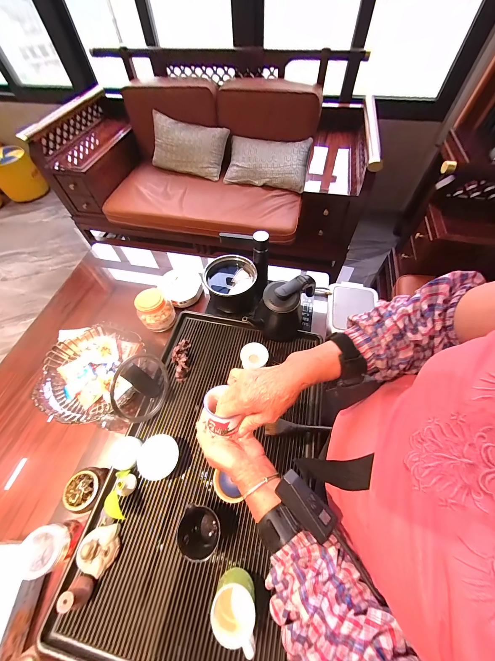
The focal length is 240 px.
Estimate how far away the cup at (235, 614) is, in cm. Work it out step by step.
Opposite edges: (233, 567), (232, 650)
True size: about 15.0 cm
Apparent size = sqrt((233 - 232)^2 + (650 - 567)^2) = 83 px
Depth = focal length * true size / apparent size = 240 * 15.0 / 83 = 43.4 cm
